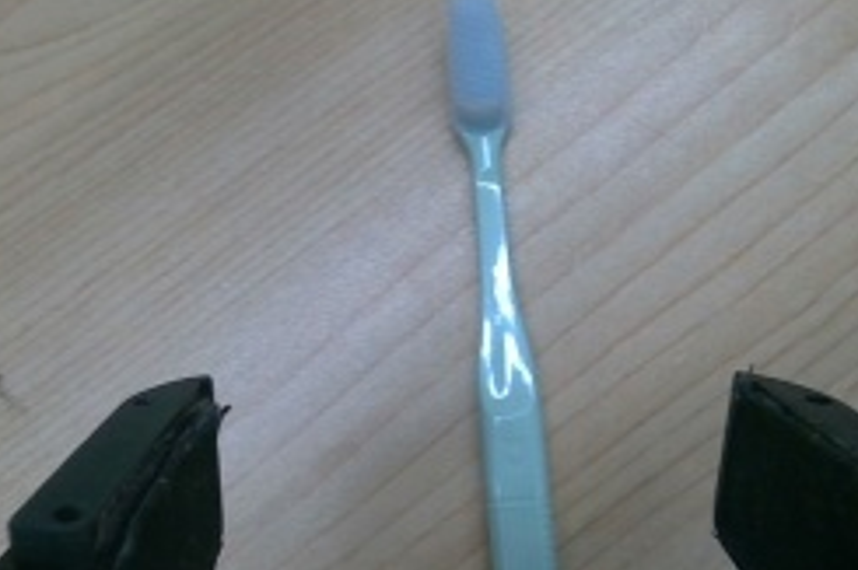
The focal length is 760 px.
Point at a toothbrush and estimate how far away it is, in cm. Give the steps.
Pixel: (513, 417)
Opposite edges: (476, 396), (535, 390)
Span in the image = sqrt((535 - 476)^2 + (396 - 390)^2) = 59 px
True span: about 1.2 cm
Depth = focal length * true span / span in the image = 760 * 1.2 / 59 = 15.5 cm
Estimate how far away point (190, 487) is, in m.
0.088
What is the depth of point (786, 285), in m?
0.154
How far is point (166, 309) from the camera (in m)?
0.167
